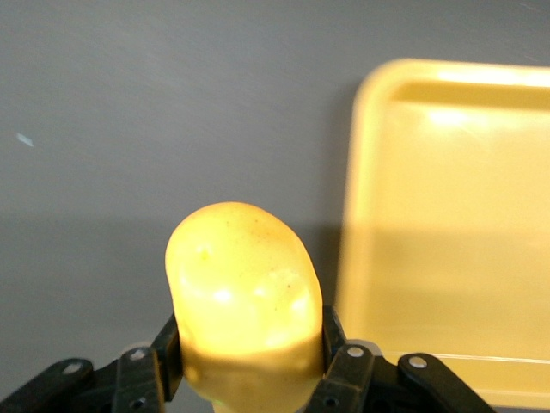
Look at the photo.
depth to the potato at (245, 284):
12 centimetres.
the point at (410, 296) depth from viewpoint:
28 centimetres.
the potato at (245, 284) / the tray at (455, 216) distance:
22 centimetres.
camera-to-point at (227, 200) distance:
28 centimetres.
